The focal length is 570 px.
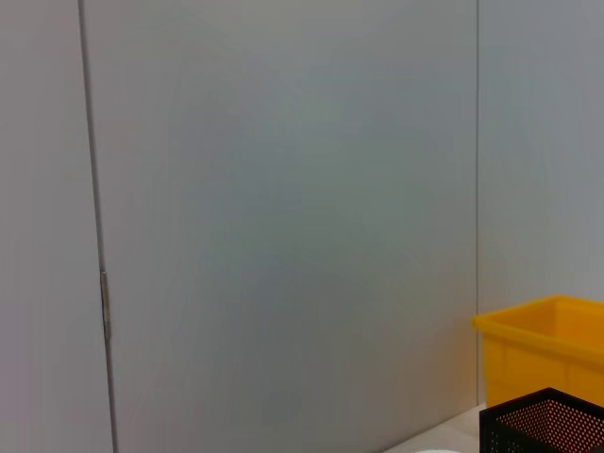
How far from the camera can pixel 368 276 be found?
1.739 feet

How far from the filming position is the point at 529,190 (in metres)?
0.684

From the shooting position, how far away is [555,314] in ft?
2.071

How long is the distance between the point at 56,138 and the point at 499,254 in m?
0.490

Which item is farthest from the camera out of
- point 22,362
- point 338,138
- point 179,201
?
point 338,138

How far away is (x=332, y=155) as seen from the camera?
0.493m

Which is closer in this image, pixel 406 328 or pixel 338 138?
pixel 338 138

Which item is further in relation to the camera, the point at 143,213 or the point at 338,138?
the point at 338,138

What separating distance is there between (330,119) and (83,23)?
20.9 centimetres

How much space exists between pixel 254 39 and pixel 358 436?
0.362 m

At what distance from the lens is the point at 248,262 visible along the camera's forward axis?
44.9cm

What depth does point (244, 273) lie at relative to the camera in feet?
1.468

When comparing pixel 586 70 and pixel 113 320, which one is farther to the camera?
pixel 586 70

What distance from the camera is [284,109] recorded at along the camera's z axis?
0.459 metres

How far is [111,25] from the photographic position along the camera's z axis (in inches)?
14.62

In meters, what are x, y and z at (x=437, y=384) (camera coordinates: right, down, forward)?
(0.147, 0.163, 0.603)

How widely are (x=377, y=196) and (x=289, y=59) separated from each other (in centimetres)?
15.0

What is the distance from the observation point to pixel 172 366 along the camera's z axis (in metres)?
0.416

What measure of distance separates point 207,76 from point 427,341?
0.346 metres

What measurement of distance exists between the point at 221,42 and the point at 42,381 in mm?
260

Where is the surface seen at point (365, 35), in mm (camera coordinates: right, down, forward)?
(61, -170, 506)

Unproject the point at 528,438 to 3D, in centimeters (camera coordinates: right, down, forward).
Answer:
(14.0, 12.7, 35.1)

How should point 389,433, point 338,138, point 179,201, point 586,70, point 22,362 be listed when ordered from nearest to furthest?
point 22,362
point 179,201
point 338,138
point 389,433
point 586,70
